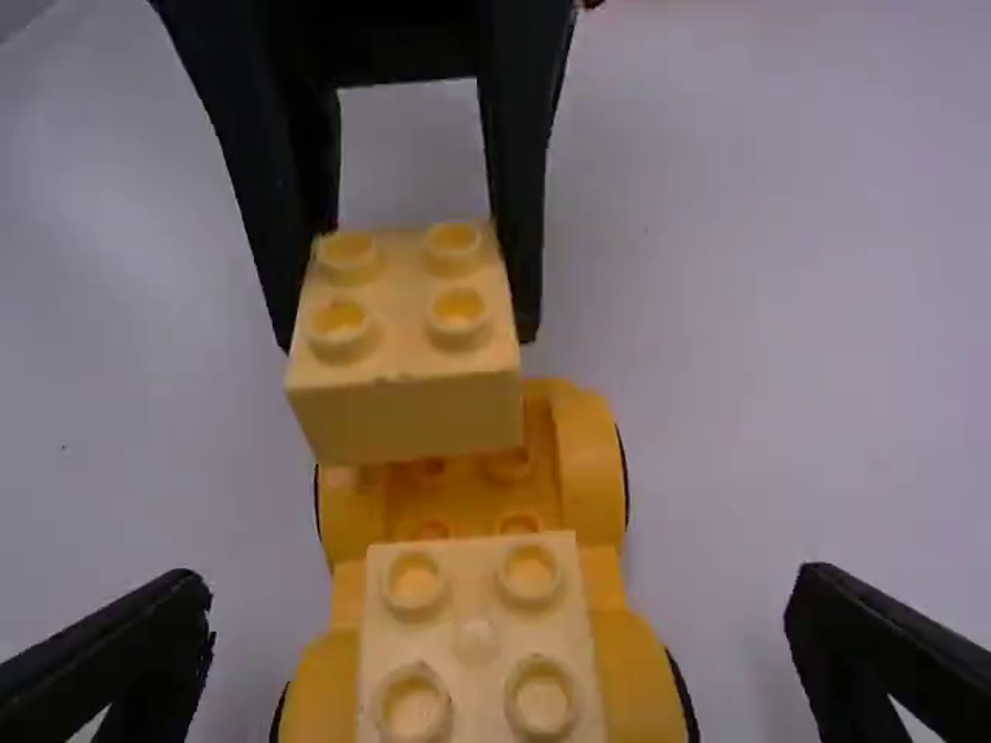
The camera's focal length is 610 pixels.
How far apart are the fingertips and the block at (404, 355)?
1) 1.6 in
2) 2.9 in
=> 1
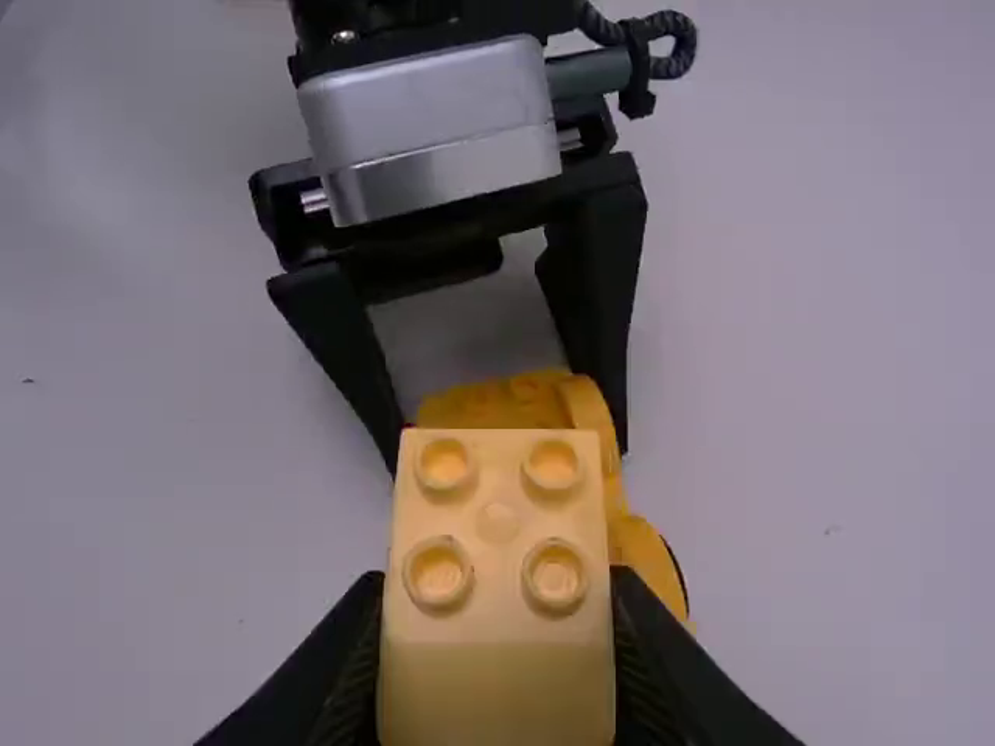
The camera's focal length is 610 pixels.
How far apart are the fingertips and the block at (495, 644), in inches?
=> 0.4 in
